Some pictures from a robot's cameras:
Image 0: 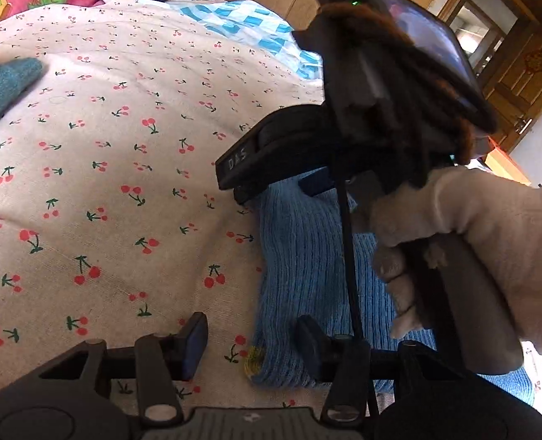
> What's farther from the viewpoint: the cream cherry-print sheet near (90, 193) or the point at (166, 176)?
the point at (166, 176)
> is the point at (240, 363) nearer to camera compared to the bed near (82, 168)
yes
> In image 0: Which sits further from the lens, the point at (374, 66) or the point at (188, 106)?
the point at (188, 106)
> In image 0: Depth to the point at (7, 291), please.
98 mm
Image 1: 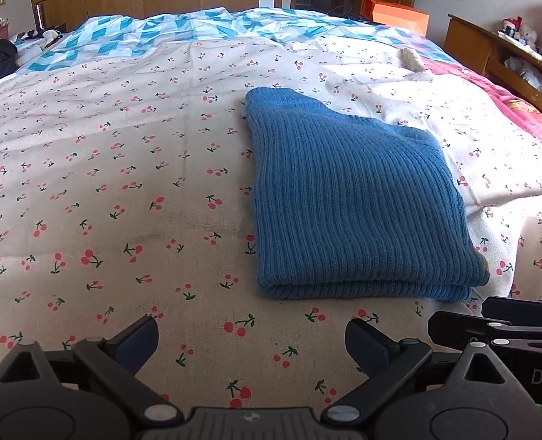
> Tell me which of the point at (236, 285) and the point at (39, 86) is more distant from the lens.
the point at (39, 86)
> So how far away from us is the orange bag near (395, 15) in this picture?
971 mm
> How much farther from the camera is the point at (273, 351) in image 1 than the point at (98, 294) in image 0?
35 mm
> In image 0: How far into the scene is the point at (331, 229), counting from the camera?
215 mm
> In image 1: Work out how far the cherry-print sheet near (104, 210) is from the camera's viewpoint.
227 mm
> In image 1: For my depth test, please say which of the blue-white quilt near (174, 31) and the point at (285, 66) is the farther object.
the blue-white quilt near (174, 31)
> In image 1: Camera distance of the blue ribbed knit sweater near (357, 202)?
216 mm
